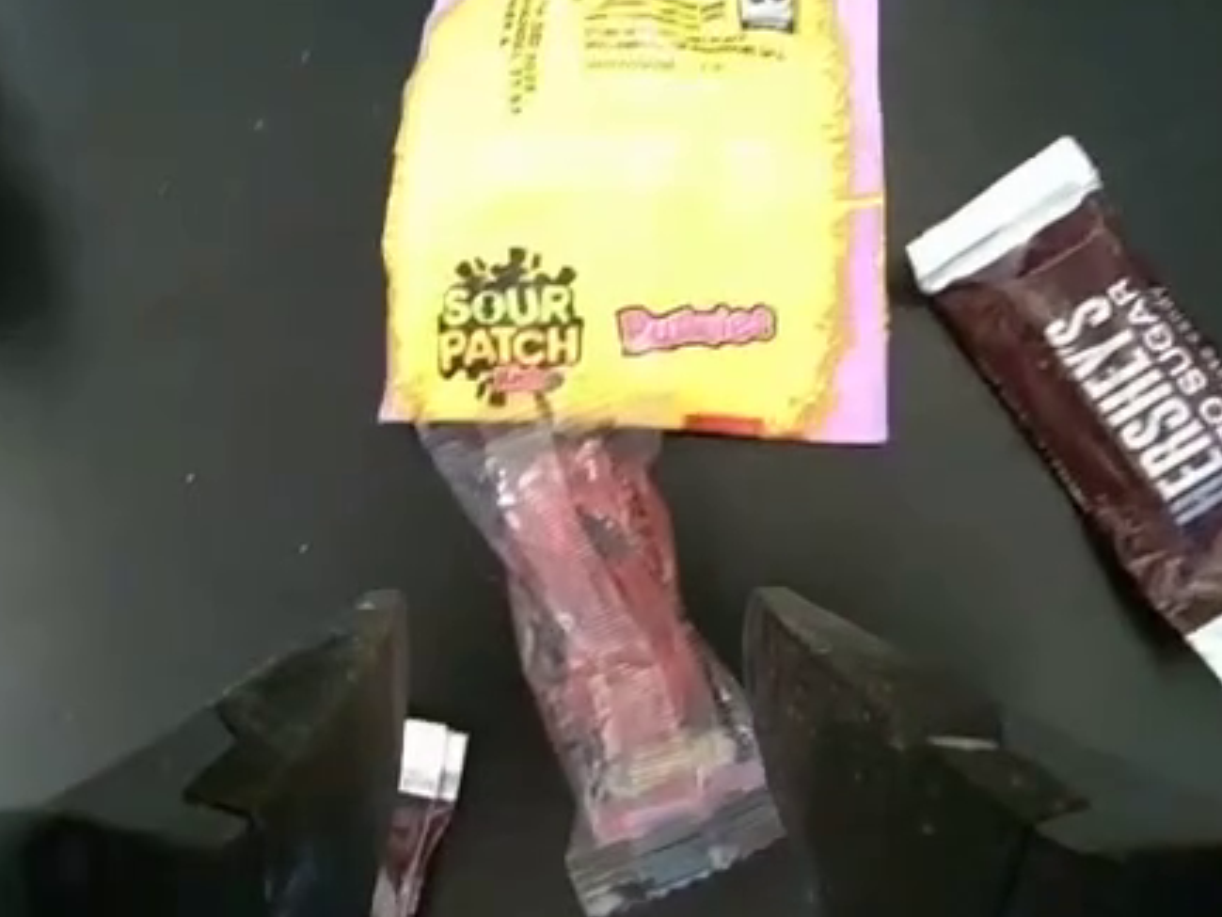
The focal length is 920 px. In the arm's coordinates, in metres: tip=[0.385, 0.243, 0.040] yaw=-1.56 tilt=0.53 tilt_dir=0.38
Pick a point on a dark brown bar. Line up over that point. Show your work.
Dark brown bar: pixel (1172, 441)
Spot straight below the gripper: (596, 630)
Gap right in the picture ≈ 0.080 m
Gap up in the picture ≈ 0.027 m
Picture right, in the arm's axes = (cos(yaw), sin(yaw)) = (cos(-1.56), sin(-1.56)) = (0.011, -1.000)
Picture up, in the arm's axes = (-sin(yaw), cos(yaw)) = (1.000, 0.011)
Move = gap right × picture right + gap up × picture up = 0.080 × (0.011, -1.000) + 0.027 × (1.000, 0.011) = (0.028, -0.080) m
Target = tip + move = (0.385, 0.243) + (0.028, -0.080) = (0.413, 0.163) m
Distance to move = √(0.028² + (-0.080)²) = 0.085 m
Lined up to begin with (within 0.02 m)? 0.085 ≥ 0.02, so no
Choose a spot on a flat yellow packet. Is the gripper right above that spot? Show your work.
Flat yellow packet: pixel (622, 218)
Spot straight below the gripper: (596, 630)
Gap right in the picture ≈ 0.005 m
Gap up in the picture ≈ 0.062 m
Picture right, in the arm's axes = (cos(yaw), sin(yaw)) = (cos(-1.56), sin(-1.56)) = (0.011, -1.000)
Picture up, in the arm's axes = (-sin(yaw), cos(yaw)) = (1.000, 0.011)
Move = gap right × picture right + gap up × picture up = 0.005 × (0.011, -1.000) + 0.062 × (1.000, 0.011) = (0.062, -0.004) m
Target = tip + move = (0.385, 0.243) + (0.062, -0.004) = (0.447, 0.239) m
Distance to move = √(0.062² + (-0.004)²) = 0.062 m
Lined up (within 0.02 m)? 0.062 ≥ 0.02, so no
